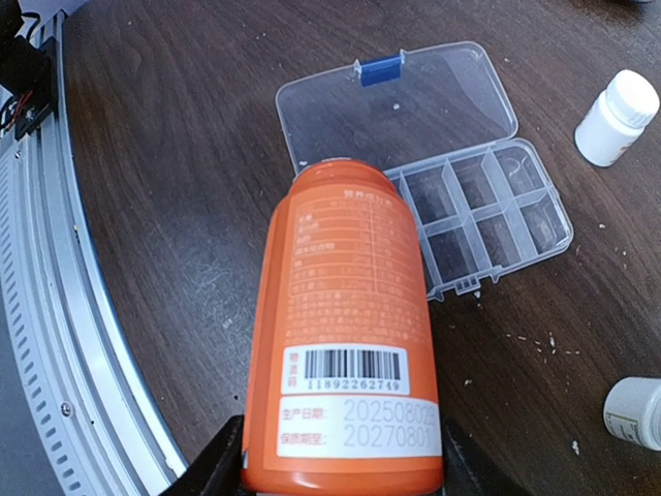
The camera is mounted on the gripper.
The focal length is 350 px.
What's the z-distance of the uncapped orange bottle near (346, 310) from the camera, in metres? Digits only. 0.08
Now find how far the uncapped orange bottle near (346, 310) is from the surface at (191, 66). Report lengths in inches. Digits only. 10
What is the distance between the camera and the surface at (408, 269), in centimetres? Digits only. 9
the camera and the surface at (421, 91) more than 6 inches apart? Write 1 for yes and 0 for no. 1
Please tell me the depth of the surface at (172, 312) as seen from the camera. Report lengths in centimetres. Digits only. 19
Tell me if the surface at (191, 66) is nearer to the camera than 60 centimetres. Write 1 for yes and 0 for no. 1
